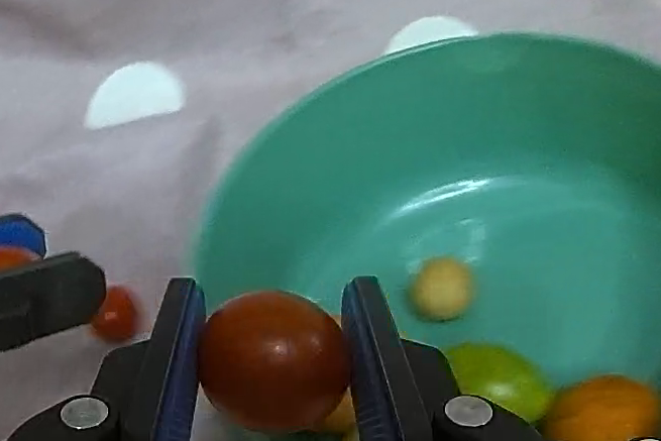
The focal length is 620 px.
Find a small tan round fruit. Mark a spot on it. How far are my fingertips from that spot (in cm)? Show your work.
Where the fingertips would meet: at (278, 306), depth ≈ 12.9 cm
Small tan round fruit: at (441, 288), depth ≈ 23.6 cm
Forward = object depth − fingertip depth = 23.6 − 12.9 = 10.7 cm
Right of the fingertips ≈ 6.6 cm
Down from the fingertips ≈ 2.4 cm
Straight-line distance = √(forward² + right² + down²) = √(10.7² + 6.6² + 2.4²) = 12.8 cm
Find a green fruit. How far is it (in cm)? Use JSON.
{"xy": [498, 374], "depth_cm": 19.0}
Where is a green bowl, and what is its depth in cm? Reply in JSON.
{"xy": [616, 215], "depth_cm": 24.6}
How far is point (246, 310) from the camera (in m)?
0.110
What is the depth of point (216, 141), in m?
0.343
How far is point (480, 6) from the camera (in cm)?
39.7
